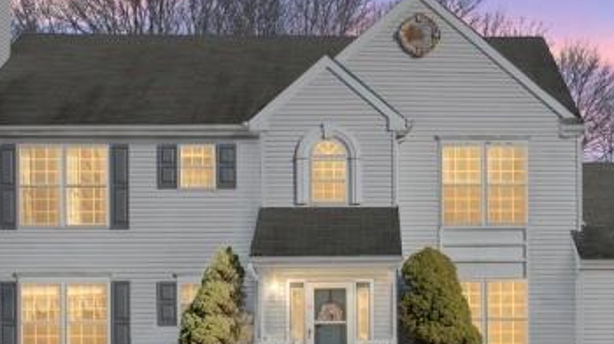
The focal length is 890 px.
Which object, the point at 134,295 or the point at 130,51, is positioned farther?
the point at 130,51

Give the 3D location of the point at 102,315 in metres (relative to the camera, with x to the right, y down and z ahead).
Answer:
(-3.86, 2.74, 17.25)

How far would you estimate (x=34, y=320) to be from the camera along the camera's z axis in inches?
683

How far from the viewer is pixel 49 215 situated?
57.5ft

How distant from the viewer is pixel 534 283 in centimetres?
1675

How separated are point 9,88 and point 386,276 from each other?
867 centimetres

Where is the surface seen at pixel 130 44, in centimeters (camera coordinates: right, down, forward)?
(-390, -281, 2086)

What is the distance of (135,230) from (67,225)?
1301 mm

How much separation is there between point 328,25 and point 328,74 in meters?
25.5

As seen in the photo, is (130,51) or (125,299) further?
(130,51)

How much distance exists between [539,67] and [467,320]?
6.46 m

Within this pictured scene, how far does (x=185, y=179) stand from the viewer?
17404 millimetres

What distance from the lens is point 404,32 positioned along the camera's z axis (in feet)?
57.3

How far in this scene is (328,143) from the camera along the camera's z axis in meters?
17.1

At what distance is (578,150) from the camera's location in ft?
56.1

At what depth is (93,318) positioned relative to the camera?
678 inches

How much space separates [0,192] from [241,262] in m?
4.75

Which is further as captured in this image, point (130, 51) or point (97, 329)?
point (130, 51)

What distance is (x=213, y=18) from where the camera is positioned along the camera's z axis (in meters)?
41.6

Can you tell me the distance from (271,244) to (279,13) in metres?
27.9

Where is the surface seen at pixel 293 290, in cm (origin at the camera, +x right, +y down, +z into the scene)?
(-23, 218, 1636)
